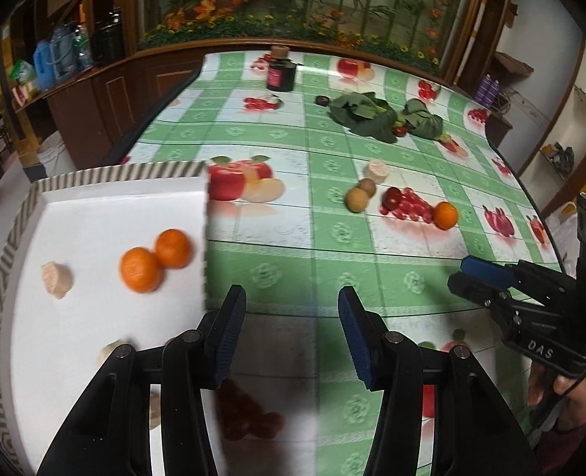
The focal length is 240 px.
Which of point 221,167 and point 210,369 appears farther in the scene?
point 221,167

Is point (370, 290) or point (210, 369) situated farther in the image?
point (370, 290)

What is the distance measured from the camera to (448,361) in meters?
0.063

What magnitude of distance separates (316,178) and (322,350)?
0.177 m

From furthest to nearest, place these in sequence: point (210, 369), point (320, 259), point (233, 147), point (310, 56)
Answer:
1. point (310, 56)
2. point (233, 147)
3. point (320, 259)
4. point (210, 369)

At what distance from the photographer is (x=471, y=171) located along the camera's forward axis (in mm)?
343

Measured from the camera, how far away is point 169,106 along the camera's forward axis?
32.1cm

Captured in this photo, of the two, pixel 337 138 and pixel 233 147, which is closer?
pixel 233 147

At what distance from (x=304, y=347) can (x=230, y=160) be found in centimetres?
21.1

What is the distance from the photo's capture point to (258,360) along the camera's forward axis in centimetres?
14.6

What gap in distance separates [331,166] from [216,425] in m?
0.277

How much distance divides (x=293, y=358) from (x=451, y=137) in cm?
53.8

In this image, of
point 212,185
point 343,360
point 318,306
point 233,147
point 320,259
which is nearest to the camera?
point 343,360

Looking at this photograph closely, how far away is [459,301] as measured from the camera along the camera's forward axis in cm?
18.8

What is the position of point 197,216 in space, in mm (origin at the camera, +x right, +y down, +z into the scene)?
(-87, -19, 204)

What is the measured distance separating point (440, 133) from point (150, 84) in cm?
133.0

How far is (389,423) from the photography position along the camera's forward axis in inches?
1.66

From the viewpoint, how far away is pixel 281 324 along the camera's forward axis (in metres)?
0.163

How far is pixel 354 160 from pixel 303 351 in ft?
0.767

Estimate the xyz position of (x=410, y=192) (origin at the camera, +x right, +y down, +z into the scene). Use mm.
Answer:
(147, -57, 267)

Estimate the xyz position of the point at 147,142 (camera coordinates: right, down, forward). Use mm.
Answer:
(-197, -129, 261)

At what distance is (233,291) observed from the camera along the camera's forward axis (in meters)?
0.110

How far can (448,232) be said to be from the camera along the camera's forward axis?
238 mm
